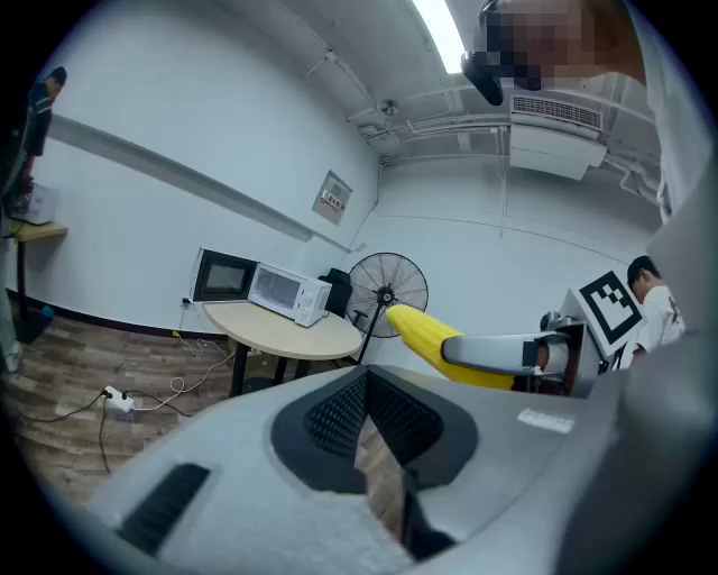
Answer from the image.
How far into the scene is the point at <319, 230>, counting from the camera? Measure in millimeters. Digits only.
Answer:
1945
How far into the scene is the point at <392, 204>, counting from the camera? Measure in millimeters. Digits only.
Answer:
2270
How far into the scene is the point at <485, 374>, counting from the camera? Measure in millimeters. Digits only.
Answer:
113
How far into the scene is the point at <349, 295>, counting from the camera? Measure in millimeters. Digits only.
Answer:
2337
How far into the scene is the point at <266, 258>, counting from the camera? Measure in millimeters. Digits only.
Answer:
1688
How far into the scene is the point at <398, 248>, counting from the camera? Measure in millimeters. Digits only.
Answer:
2074
